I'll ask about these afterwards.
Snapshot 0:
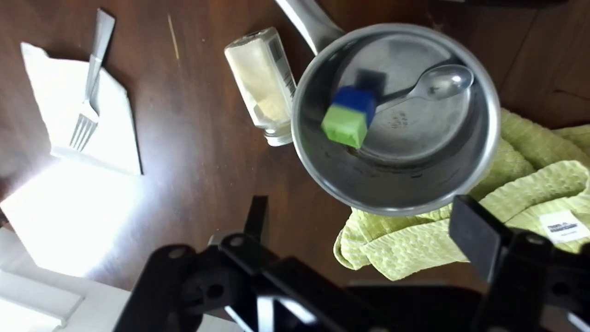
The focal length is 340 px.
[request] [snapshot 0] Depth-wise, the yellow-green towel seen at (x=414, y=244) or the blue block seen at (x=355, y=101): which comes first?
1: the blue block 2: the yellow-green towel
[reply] 1
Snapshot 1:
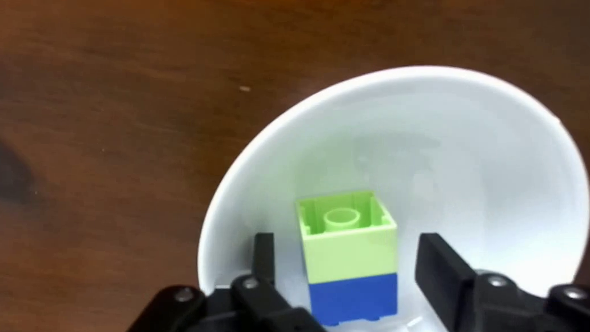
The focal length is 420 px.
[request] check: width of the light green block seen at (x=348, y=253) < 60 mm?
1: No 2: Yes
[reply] 2
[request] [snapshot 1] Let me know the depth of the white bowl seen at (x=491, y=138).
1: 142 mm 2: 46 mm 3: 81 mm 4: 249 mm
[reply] 1
